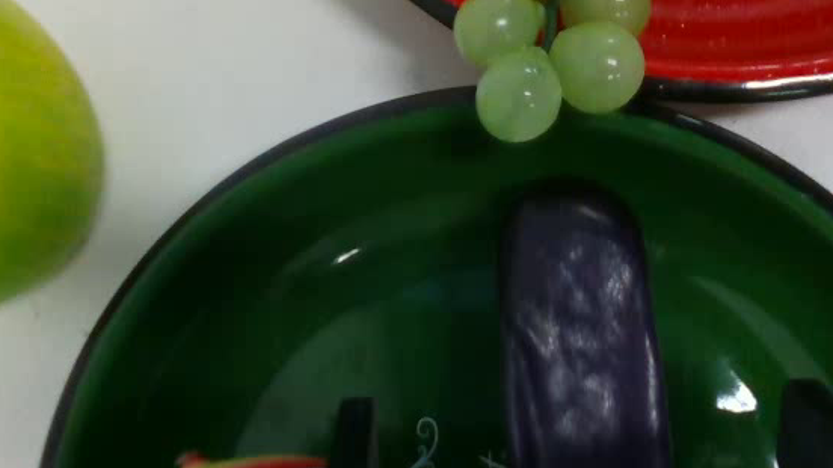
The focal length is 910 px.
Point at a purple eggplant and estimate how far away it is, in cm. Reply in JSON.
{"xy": [584, 343], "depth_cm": 20.3}
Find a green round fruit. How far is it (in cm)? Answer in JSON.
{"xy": [6, 148], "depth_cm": 18.6}
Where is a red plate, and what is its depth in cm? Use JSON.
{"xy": [789, 11], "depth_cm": 23.1}
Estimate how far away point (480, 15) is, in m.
0.20
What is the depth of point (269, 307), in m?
0.23
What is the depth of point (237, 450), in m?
0.23
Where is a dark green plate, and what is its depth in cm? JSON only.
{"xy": [246, 298], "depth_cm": 23.1}
